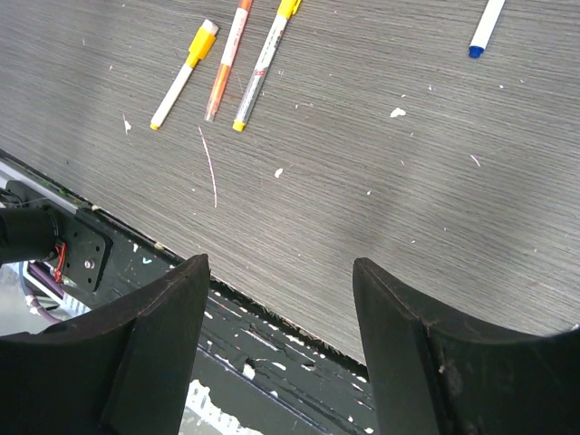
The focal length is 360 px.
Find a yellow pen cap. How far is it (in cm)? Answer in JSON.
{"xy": [204, 40], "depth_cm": 32.1}
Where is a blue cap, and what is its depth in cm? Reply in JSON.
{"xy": [476, 52], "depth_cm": 23.6}
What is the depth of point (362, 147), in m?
0.276
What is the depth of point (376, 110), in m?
0.271
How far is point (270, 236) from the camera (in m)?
0.314
